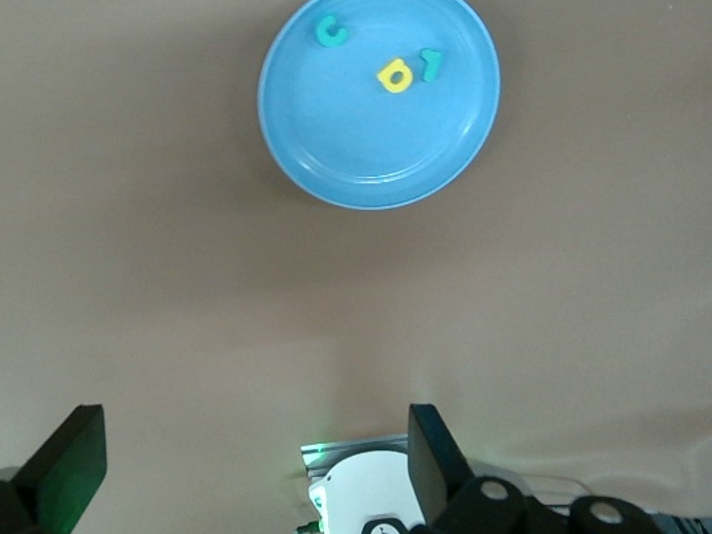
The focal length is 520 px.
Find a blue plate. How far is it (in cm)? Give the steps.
Pixel: (364, 138)
Endpoints: (259, 90), (498, 90)
Apparent size = 498 - 259 = 239 px
Physical size ≈ 19.5 cm
Depth = focal length * physical size / apparent size = 520 * 19.5 / 239 = 42.4 cm
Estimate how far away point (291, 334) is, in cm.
57.4
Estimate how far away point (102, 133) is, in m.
0.454
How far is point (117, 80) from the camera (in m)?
0.431
